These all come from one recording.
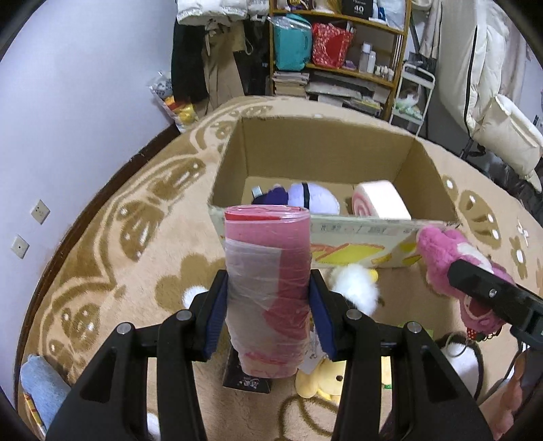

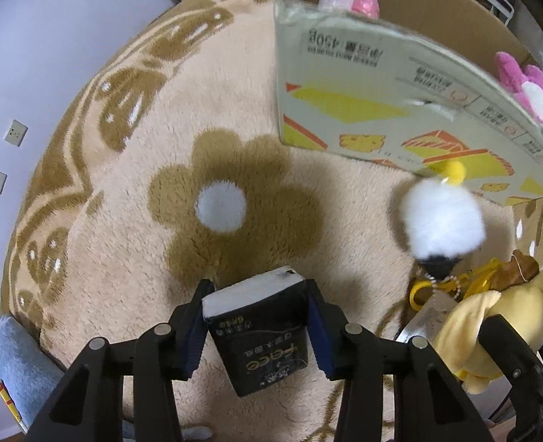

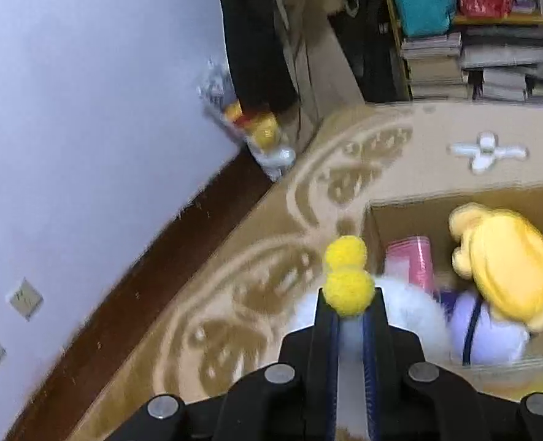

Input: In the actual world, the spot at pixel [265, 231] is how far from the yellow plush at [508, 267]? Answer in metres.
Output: 0.342
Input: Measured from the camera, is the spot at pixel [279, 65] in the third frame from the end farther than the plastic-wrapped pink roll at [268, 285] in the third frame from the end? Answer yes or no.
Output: yes
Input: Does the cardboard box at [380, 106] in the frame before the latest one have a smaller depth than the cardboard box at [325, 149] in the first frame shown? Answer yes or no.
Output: yes
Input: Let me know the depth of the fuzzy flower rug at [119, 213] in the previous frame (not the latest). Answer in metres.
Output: 0.144
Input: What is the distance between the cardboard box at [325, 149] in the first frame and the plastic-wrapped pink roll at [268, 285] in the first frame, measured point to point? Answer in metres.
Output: 0.215
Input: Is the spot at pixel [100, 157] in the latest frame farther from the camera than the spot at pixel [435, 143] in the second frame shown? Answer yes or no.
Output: yes
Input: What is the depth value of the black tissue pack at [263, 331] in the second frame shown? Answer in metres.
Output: 0.094
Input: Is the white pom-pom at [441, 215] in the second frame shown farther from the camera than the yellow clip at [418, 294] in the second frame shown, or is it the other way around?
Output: yellow clip
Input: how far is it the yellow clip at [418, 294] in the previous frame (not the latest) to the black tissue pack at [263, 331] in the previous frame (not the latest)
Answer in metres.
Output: 0.117
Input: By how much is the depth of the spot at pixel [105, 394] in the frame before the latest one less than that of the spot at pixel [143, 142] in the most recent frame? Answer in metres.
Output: 1.102
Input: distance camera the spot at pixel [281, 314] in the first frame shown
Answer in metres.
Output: 0.106
